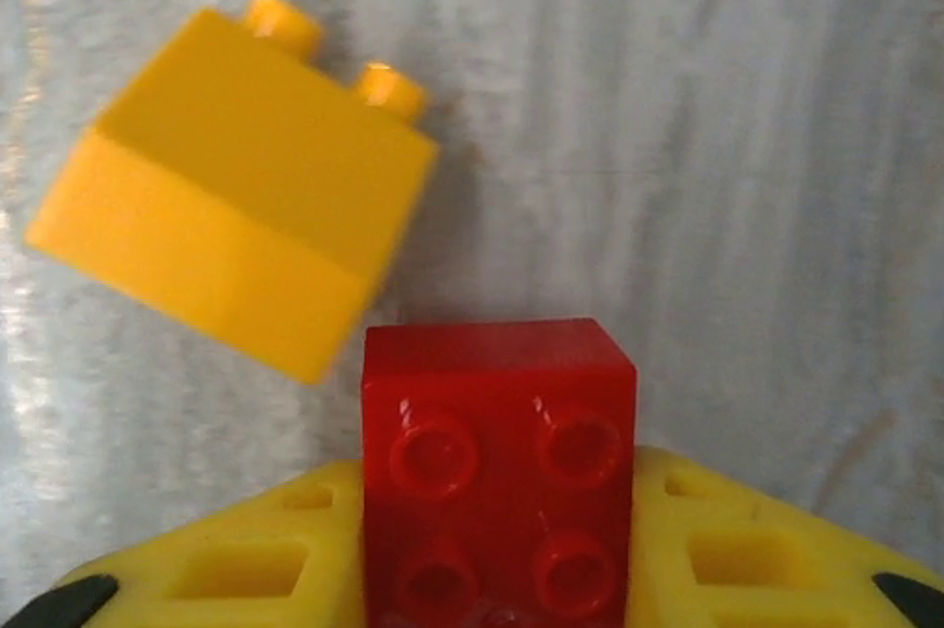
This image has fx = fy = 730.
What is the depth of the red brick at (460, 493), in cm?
8.3
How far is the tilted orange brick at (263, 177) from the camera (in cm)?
7.1
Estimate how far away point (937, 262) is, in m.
0.124
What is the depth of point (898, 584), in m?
0.060
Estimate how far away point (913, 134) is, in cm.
11.9
